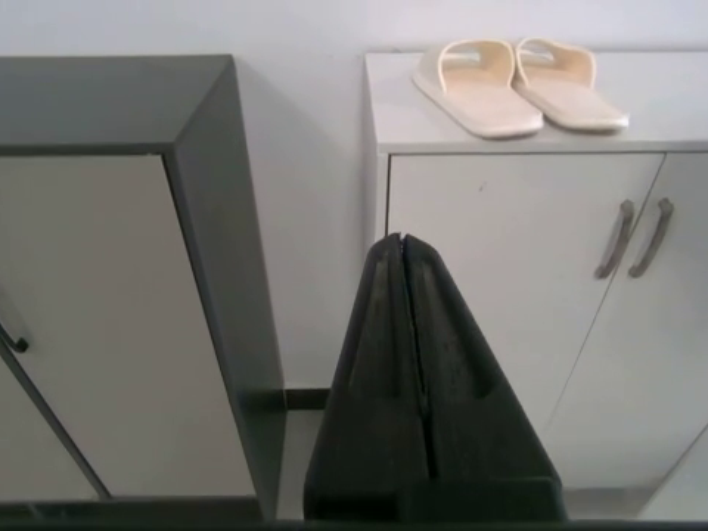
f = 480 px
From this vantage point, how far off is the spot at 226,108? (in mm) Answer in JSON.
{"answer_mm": 542}
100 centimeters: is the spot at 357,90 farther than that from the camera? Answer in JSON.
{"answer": false}
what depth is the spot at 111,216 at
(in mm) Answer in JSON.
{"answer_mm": 415}
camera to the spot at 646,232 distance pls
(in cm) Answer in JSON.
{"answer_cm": 43.9}
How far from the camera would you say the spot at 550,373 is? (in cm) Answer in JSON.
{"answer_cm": 57.3}
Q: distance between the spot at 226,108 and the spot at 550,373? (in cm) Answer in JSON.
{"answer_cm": 49.0}
